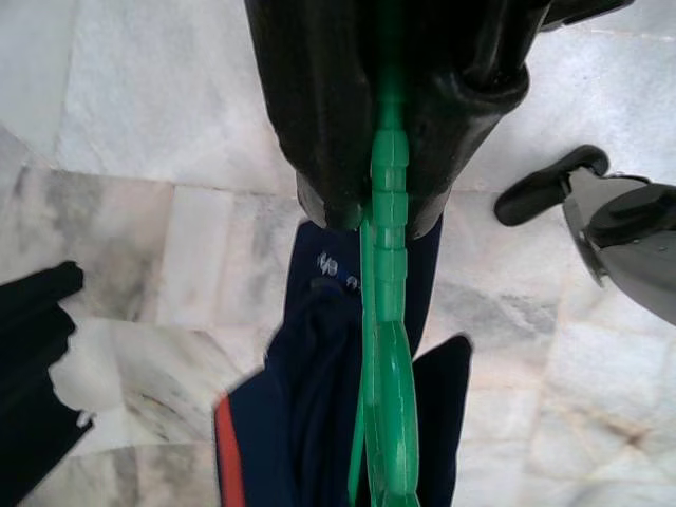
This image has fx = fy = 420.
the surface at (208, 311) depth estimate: 84.5 cm
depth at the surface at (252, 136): 71.9 cm
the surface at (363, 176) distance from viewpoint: 7.2 cm
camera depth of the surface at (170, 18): 67.1 cm
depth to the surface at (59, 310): 76.0 cm
